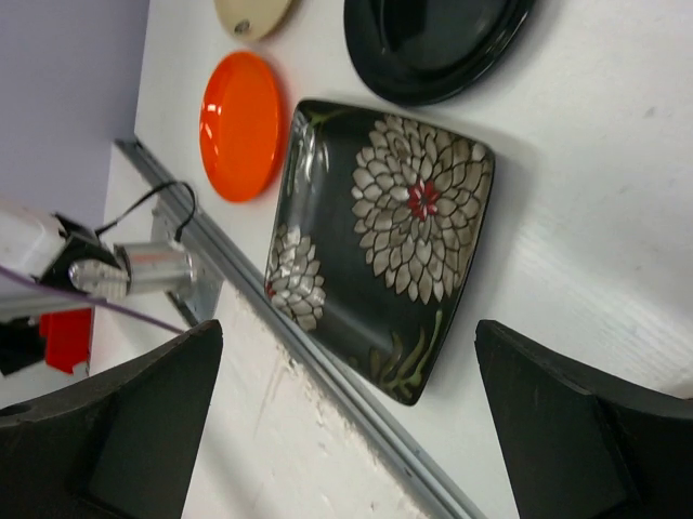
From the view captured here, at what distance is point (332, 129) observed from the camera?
34.0cm

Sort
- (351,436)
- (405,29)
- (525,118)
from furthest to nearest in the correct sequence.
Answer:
(351,436) → (405,29) → (525,118)

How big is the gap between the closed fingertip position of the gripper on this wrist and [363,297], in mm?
196

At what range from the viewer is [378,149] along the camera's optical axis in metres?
0.32

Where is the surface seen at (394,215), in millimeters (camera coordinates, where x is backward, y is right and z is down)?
(-316, 32, -35)

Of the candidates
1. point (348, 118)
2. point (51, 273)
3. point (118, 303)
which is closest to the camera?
point (348, 118)

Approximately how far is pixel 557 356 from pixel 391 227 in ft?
0.72

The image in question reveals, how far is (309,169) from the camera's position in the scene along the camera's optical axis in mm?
365

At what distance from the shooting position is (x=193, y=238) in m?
0.54

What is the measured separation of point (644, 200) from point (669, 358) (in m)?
0.08

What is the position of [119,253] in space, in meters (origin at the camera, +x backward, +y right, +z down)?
(-0.495, -0.272, -0.010)

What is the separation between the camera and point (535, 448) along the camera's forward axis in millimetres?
101

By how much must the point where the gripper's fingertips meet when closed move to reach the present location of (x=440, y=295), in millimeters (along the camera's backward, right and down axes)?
(-140, 62, -1)

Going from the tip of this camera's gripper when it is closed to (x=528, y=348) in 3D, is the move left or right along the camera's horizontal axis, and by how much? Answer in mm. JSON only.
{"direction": "right", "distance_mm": 48}

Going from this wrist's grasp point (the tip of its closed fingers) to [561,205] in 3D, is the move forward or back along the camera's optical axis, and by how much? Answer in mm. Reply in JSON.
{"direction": "forward", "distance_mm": 93}

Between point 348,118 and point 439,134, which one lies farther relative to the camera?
point 348,118

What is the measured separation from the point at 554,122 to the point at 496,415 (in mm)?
182

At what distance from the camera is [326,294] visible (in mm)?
372

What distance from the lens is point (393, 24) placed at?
11.84 inches

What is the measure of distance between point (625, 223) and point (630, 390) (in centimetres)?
17.1

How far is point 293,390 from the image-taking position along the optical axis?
1.400ft

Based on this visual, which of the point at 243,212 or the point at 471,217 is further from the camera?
the point at 243,212

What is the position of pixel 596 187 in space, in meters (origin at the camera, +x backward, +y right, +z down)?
(-0.228, 0.132, -0.040)

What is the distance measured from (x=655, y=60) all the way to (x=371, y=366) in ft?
0.84

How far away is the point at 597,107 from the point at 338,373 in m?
0.29

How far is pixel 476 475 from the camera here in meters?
0.30

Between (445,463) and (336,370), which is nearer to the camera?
(445,463)
